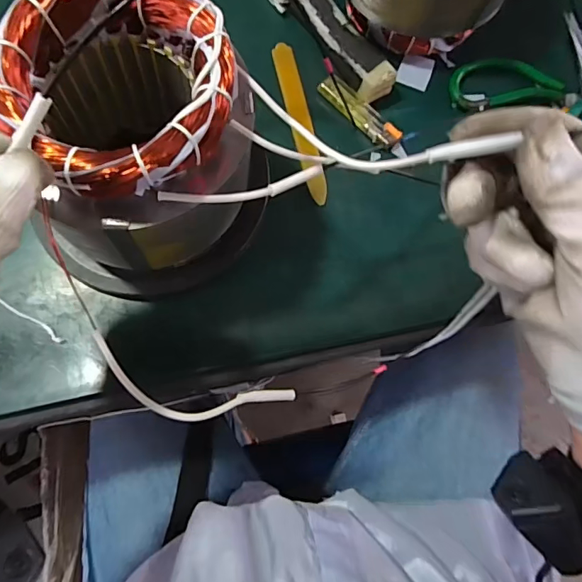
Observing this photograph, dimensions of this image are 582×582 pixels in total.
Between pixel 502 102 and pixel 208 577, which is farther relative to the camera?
pixel 502 102

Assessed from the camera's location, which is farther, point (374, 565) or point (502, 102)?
point (502, 102)

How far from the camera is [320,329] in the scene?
1.227ft

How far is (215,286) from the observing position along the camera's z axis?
37.4cm

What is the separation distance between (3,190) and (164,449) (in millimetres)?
456

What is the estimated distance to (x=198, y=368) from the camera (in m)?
0.371

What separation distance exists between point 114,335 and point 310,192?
0.196m

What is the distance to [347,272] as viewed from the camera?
38.6 centimetres

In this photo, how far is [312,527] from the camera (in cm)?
33.5

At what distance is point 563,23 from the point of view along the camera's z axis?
0.436 m

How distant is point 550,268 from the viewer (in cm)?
21.4

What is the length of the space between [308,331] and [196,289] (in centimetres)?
9.4

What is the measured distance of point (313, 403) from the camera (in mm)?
1099

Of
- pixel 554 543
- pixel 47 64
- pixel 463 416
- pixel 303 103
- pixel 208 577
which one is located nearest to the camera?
pixel 47 64

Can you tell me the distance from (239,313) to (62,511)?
1.399 feet

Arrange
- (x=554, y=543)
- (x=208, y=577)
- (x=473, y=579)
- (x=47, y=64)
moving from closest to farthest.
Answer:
(x=47, y=64), (x=554, y=543), (x=208, y=577), (x=473, y=579)

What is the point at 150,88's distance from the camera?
0.306m

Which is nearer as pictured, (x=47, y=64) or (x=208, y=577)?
(x=47, y=64)

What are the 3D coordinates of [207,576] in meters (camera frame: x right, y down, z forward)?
(-0.054, 0.170, 0.307)

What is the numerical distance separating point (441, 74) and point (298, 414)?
829 mm

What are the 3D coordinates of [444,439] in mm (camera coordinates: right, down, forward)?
(158, 151, 541)

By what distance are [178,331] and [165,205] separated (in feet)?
0.464

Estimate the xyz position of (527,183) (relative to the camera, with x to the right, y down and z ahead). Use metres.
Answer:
(0.095, -0.046, 0.198)
